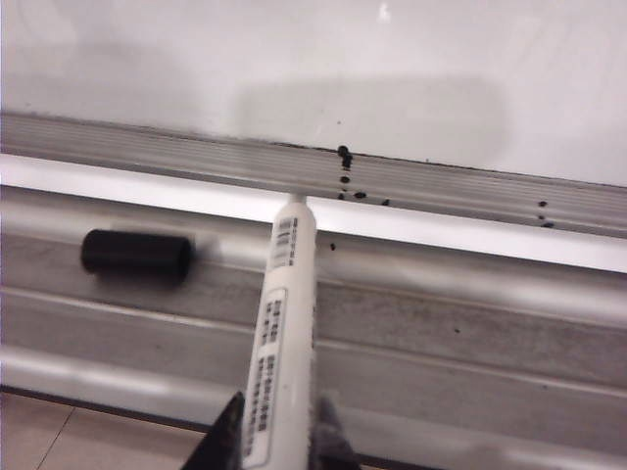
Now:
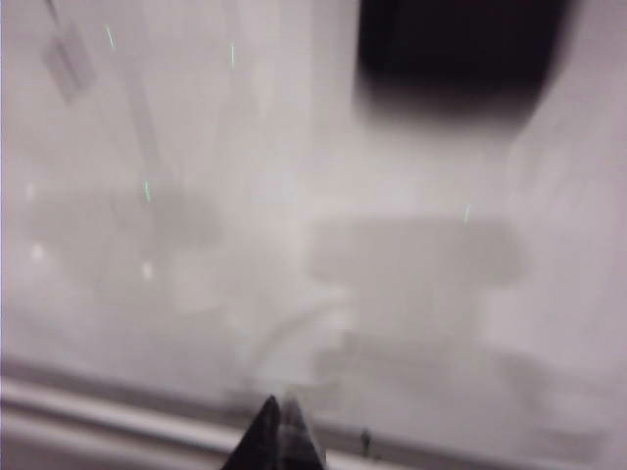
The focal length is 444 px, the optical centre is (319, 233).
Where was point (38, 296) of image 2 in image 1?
out of view
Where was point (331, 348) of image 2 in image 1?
out of view
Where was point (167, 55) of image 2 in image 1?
out of view
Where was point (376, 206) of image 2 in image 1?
out of view
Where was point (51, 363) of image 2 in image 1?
out of view
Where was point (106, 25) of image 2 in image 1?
out of view
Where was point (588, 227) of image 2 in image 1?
out of view
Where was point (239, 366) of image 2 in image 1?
[114, 33]
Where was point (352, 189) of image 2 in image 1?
out of view
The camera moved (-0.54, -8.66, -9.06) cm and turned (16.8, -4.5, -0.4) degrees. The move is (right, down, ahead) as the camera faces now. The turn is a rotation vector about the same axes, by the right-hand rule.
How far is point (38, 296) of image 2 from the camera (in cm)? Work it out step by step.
Match in image 1: out of view, so can't triangulate
Estimated depth ≈ 24.2 cm
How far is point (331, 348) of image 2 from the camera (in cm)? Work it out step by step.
Match in image 1: out of view, so can't triangulate
Estimated depth ≈ 21.0 cm
